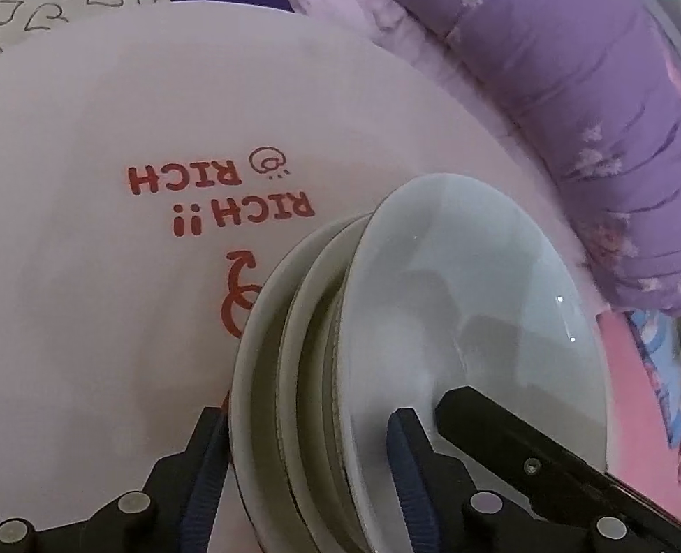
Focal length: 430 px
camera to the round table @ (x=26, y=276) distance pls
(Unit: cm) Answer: 11.8 centimetres
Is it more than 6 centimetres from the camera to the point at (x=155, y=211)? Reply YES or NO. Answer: YES
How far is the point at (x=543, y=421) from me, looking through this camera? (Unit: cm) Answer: 15.2 centimetres
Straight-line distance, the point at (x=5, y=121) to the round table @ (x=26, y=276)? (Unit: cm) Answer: 6.6 centimetres
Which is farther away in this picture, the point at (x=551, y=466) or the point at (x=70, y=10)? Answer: The point at (x=70, y=10)
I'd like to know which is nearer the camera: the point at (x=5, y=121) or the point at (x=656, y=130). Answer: The point at (x=5, y=121)
